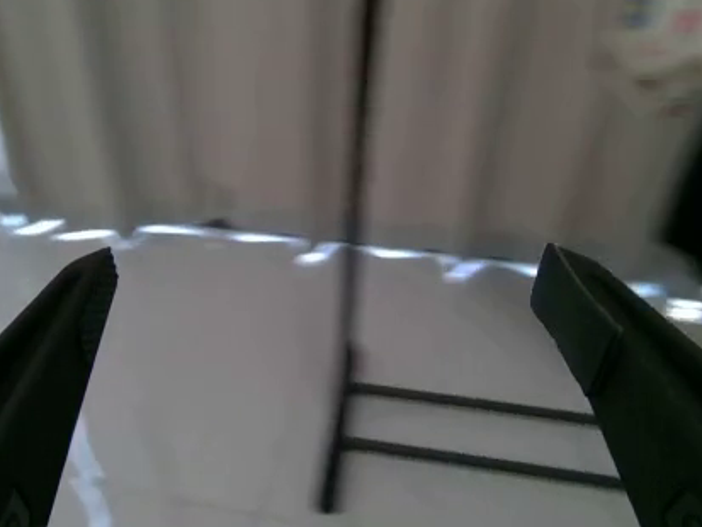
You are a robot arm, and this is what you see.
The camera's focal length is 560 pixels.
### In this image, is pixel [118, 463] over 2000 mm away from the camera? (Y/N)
N

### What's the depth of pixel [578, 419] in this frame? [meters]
It's 1.11 m away.

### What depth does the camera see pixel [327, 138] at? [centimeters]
Pixel [327, 138] sits about 142 cm away.

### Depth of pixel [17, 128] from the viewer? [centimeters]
Roughly 141 cm from the viewpoint.

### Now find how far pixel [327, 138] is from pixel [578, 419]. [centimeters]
It's about 85 cm.

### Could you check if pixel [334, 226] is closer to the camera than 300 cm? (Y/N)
Y

